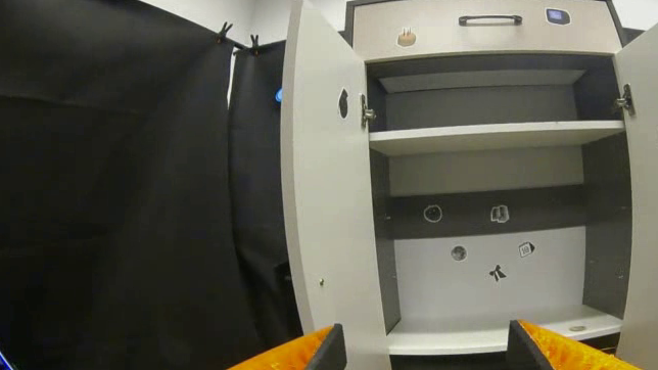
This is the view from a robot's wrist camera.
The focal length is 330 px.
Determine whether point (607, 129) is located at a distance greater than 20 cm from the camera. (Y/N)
Y
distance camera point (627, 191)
38.5 cm
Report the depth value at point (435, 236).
74.7 cm
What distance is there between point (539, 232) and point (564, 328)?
28.2 cm
